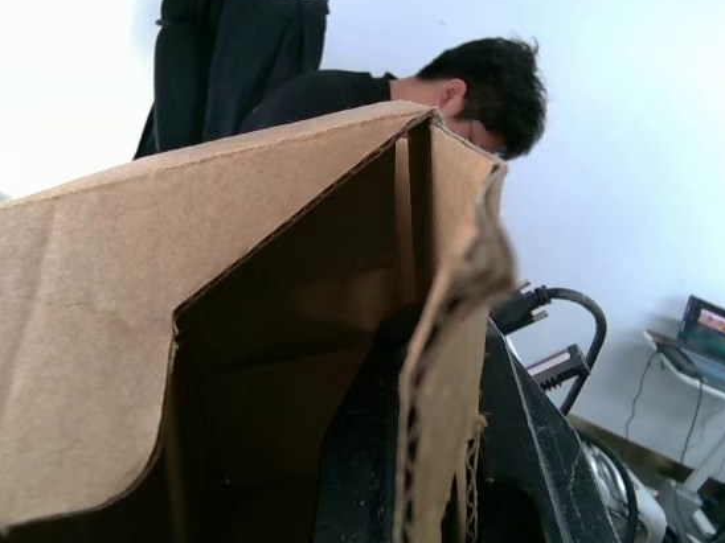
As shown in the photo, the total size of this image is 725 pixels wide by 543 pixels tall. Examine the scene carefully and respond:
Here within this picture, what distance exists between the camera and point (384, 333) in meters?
0.068

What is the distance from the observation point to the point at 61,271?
63 mm

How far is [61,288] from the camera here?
0.062 metres

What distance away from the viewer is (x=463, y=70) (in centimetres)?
94.0

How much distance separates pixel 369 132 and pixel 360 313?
6.4 cm

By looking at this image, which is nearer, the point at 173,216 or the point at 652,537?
the point at 173,216

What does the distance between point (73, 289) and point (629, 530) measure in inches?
12.93

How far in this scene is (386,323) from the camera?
7.0 cm

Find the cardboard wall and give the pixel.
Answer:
[446,358]

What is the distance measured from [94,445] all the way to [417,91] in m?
0.992

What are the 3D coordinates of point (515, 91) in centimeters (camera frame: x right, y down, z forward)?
(26.9, -31.7, 91.8)

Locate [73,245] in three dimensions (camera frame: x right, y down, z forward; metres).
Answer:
(-0.035, -0.003, 0.065)

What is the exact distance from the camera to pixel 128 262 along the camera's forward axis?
2.45 inches

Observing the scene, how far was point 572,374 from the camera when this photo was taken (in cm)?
20.8

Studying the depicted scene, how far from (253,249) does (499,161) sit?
0.031m

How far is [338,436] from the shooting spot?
6.4 cm

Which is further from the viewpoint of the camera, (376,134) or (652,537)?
(652,537)
